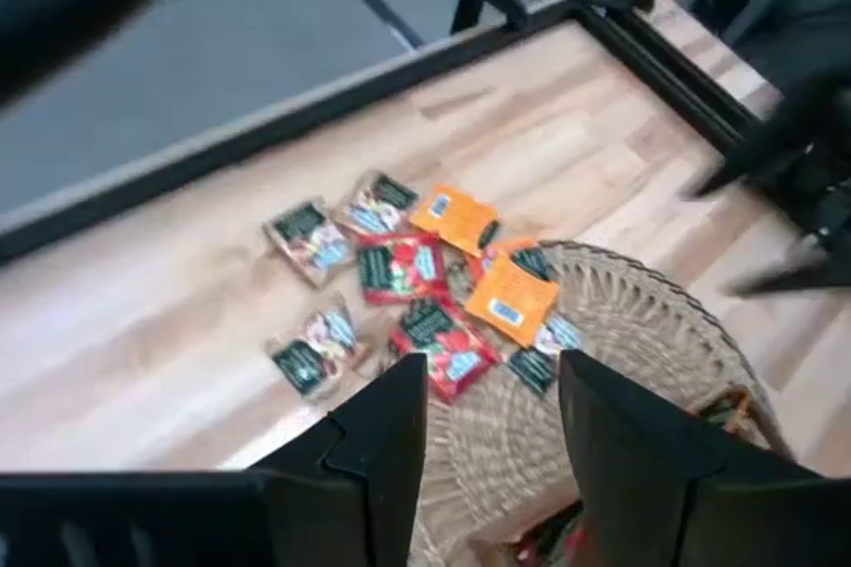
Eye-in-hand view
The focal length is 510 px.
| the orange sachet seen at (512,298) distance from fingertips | 35.3cm. |
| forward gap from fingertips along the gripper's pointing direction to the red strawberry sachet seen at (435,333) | 30.1cm. |
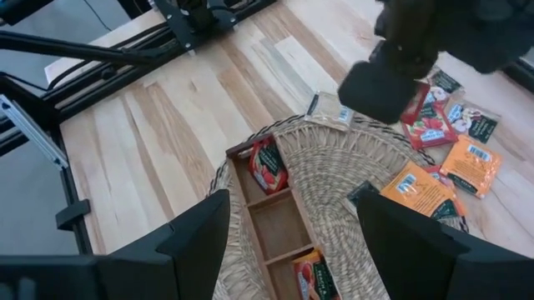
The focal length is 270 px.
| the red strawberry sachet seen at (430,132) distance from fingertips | 38.8cm. |
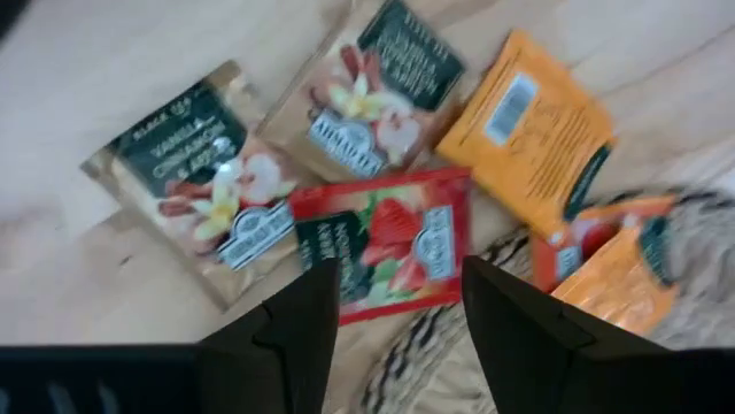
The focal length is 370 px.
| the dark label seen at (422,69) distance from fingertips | 8.8cm. |
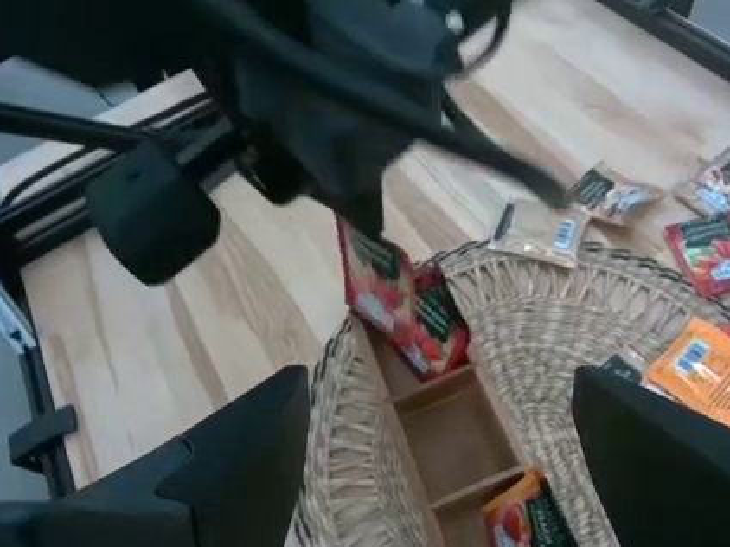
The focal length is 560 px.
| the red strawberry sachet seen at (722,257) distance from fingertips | 44.5cm. |
